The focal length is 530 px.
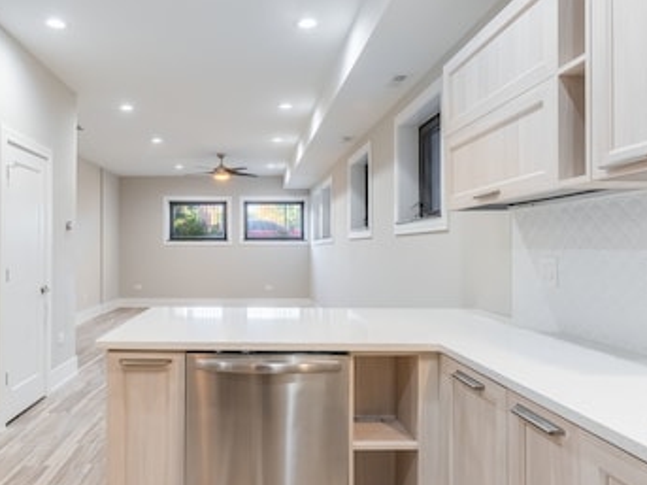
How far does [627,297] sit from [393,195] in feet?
9.40

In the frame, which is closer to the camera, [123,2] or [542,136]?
[542,136]

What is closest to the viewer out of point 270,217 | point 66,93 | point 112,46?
point 112,46

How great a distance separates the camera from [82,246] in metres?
8.28

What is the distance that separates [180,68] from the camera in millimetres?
4388

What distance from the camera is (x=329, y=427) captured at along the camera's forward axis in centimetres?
194

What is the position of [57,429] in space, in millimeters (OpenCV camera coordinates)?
(-1847, 1293, 3420)

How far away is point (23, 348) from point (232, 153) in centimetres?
533

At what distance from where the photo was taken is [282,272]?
1101 centimetres

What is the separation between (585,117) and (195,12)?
258 cm

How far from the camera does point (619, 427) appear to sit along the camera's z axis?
3.66ft

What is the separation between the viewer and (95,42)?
3.71 meters

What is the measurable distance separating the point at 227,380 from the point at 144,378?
31 cm

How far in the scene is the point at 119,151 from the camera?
7968 mm

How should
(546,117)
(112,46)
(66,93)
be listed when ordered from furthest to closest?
(66,93) > (112,46) > (546,117)

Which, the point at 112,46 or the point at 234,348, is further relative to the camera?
the point at 112,46

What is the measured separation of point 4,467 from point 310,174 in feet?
22.2

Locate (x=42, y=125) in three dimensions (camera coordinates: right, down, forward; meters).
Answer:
(-2.32, -0.96, 4.06)

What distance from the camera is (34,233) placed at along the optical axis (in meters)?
3.89

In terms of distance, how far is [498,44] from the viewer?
2006 millimetres

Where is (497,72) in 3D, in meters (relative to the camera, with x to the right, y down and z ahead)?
(0.60, -0.61, 2.02)

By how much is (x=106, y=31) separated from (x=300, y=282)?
7940 mm

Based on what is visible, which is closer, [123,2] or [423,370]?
[423,370]
